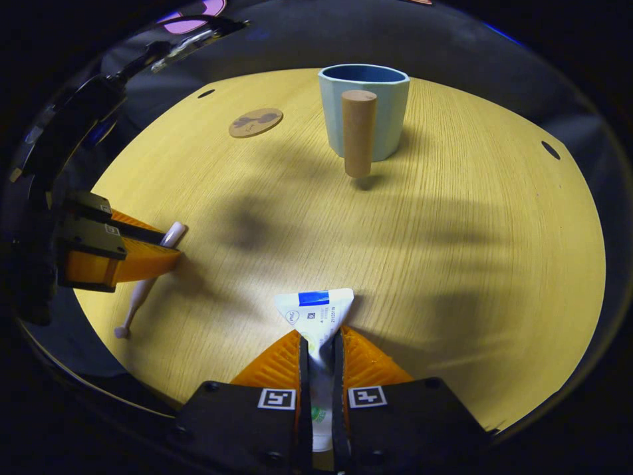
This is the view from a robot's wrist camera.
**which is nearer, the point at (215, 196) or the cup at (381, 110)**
the cup at (381, 110)

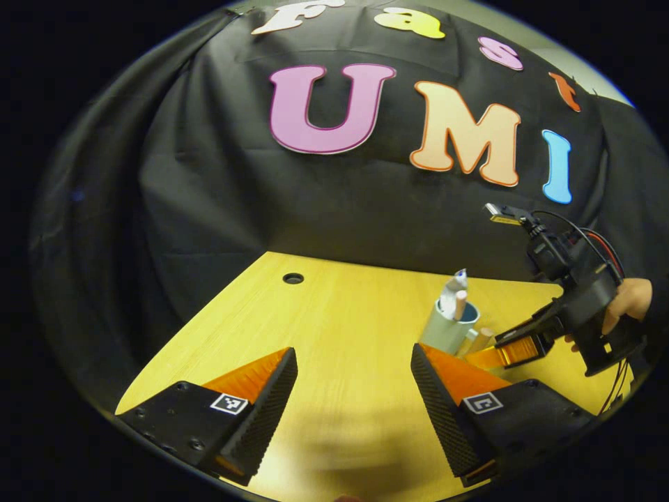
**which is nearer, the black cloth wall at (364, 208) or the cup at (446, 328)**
the cup

